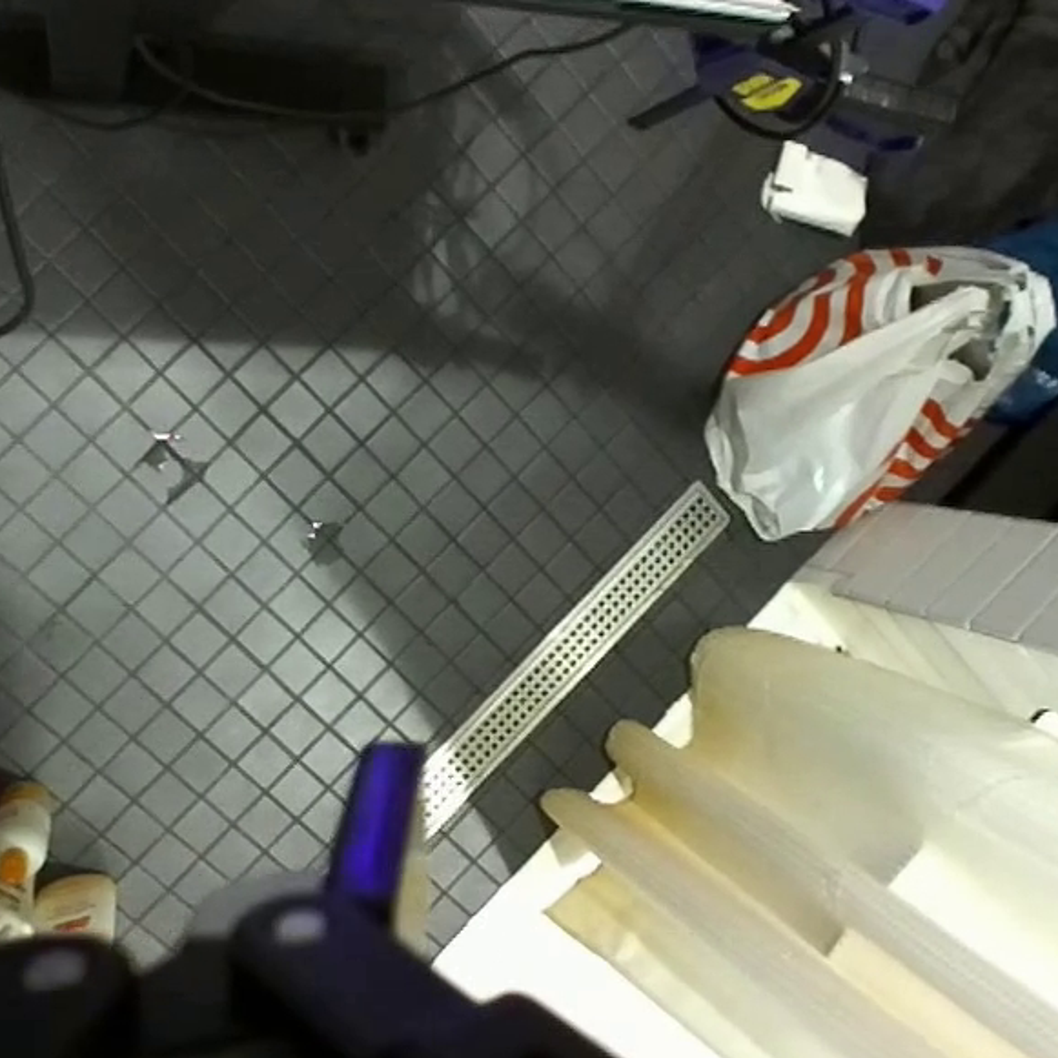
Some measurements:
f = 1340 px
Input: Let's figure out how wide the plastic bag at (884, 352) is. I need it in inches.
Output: about 9.6 inches
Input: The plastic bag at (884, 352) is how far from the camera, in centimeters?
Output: about 139.4 centimeters
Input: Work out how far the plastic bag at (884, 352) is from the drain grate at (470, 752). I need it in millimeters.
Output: about 640 millimeters
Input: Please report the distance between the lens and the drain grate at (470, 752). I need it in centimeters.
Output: about 156.5 centimeters
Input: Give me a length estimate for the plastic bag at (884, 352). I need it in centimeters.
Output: about 37.5 centimeters
